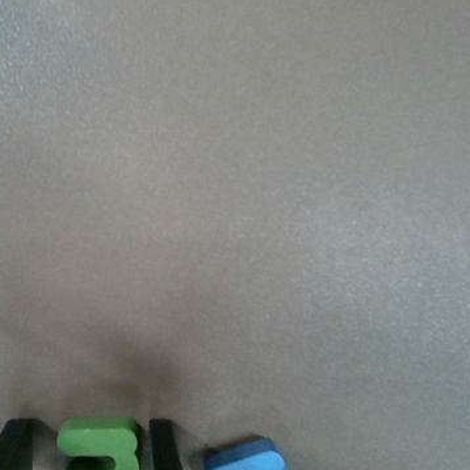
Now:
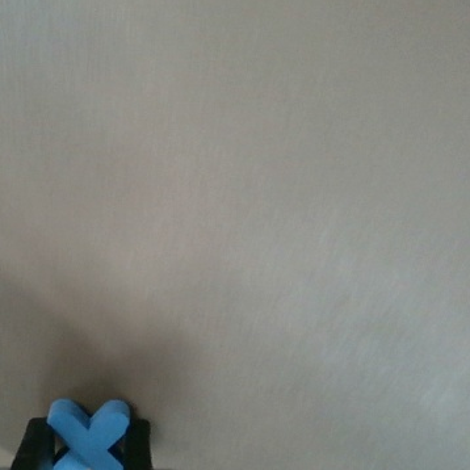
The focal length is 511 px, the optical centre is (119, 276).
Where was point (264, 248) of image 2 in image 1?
[468, 413]
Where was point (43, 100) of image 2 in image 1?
[228, 318]
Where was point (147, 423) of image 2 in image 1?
on the gripper
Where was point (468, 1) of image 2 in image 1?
out of view
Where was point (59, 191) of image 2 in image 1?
[256, 396]
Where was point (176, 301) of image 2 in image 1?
out of view
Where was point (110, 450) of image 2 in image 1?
moved
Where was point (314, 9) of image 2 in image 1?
out of view
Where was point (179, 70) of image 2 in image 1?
[357, 266]
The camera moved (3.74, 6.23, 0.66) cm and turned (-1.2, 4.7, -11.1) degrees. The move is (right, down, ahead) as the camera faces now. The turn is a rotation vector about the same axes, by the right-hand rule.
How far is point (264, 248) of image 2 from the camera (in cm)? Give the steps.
Match in image 1: (468, 413)
Lens distortion: small
Corrected for the turn = (468, 413) rotated by (1.2, -4.7, 11.1) degrees = (379, 453)
Shift in y = 453 − 248 = 205 px
Pixels from centre = 453 − 276 = 177 px
Depth = (focal length × move down − pixels from centre × move ahead) / shift = (511 × 6.23 − 177 × 0.66) / 205 = (3183.53 − 116.82) / 205 = 3066.71 / 205 = 15.0 cm
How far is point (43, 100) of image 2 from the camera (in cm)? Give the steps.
Match in image 1: (228, 318)
Lens distortion: small
Corrected for the turn = (228, 318) rotated by (1.2, -4.7, 11.1) degrees = (176, 323)
Shift in y = 323 − 100 = 223 px
Pixels from centre = 323 − 276 = 47 px
Depth = (focal length × move down − pixels from centre × move ahead) / shift = (511 × 6.23 − 47 × 0.66) / 223 = (3183.53 − 31.02) / 223 = 3152.51 / 223 = 14.1 cm
